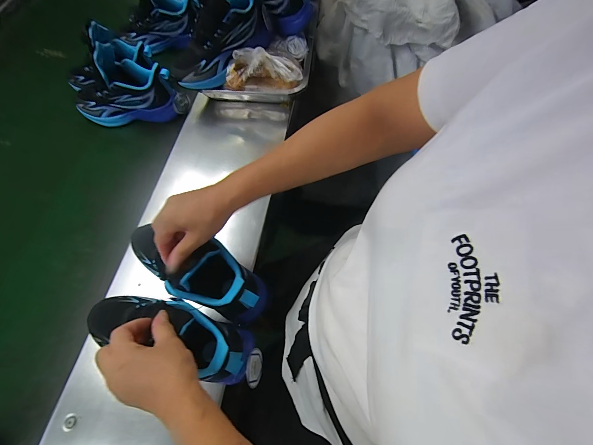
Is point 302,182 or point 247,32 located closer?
point 302,182

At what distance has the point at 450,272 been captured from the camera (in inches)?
6.26

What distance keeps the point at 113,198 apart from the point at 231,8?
449mm

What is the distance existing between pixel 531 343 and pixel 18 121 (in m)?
0.97

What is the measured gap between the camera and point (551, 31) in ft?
0.50

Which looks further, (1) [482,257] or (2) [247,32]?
(2) [247,32]

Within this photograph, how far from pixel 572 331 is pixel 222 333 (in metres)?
0.33

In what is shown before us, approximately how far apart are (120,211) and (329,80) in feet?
2.30

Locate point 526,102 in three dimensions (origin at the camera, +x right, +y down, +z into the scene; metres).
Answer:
(0.128, -0.067, 0.153)

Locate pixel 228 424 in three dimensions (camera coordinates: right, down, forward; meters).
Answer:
(-0.060, 0.179, 0.245)

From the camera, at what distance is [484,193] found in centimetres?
15.3

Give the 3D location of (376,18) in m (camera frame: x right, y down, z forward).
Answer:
(0.233, -0.595, 0.803)

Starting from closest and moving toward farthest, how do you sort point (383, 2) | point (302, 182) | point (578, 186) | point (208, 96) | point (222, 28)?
1. point (578, 186)
2. point (302, 182)
3. point (222, 28)
4. point (208, 96)
5. point (383, 2)

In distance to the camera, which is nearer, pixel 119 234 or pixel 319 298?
pixel 319 298

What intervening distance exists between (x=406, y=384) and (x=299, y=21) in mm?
700

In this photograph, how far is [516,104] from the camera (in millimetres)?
157

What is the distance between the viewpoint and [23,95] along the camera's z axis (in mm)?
693

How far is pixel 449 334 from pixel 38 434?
22.70 inches

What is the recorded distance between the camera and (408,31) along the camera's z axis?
0.81 metres

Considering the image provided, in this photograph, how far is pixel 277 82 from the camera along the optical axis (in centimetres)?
56.5

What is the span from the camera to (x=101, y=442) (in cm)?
39.3

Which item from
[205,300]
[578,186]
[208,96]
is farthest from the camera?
[208,96]

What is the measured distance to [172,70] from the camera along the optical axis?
0.54 metres
